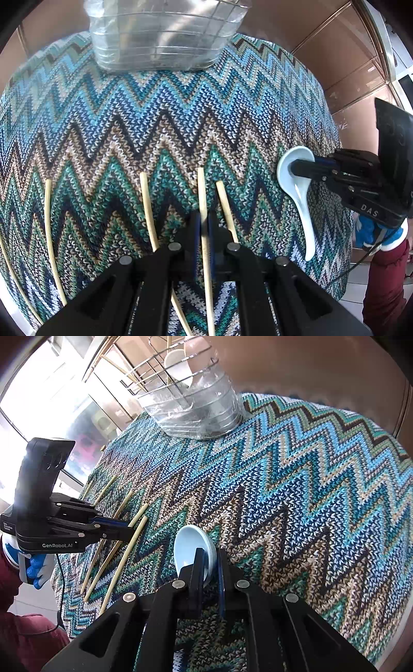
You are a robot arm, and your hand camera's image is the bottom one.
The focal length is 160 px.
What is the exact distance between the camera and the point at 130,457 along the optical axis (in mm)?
261

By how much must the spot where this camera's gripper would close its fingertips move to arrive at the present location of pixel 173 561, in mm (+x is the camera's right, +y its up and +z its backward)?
(-36, -11, -14)

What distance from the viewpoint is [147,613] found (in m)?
0.062

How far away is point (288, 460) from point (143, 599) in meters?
0.161

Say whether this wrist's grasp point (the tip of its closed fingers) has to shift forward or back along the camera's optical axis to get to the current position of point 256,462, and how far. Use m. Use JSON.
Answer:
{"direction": "forward", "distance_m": 0.021}

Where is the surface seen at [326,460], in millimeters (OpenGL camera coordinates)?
(113, 51, -119)

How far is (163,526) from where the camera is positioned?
16.3 cm

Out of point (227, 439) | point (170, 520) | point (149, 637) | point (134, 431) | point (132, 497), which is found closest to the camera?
point (149, 637)

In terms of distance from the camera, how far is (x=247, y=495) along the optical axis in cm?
13.9

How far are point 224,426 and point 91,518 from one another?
205 millimetres

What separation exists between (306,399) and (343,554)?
0.231m

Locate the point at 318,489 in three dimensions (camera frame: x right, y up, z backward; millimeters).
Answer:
(95, 20, -115)

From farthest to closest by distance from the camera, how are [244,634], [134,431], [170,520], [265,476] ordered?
[134,431] > [170,520] > [265,476] > [244,634]

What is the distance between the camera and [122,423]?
0.649 m

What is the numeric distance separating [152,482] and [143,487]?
0.015m

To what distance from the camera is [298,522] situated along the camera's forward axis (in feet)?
0.375

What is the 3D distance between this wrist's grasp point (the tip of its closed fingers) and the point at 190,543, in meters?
0.021

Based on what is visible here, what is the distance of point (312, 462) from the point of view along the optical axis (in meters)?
0.124

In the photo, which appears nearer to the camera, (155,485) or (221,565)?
(221,565)

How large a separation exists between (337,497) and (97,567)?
0.992ft

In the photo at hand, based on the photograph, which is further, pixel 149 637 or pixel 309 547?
pixel 309 547

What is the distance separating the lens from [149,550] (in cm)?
15.7

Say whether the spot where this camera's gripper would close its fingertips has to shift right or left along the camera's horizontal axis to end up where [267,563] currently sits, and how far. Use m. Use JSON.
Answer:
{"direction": "right", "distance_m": 0.043}

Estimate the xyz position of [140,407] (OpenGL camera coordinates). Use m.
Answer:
(-0.250, 0.376, -0.444)

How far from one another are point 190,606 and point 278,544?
8.1 cm

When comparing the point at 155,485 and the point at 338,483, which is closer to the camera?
the point at 338,483

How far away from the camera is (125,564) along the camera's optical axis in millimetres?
164
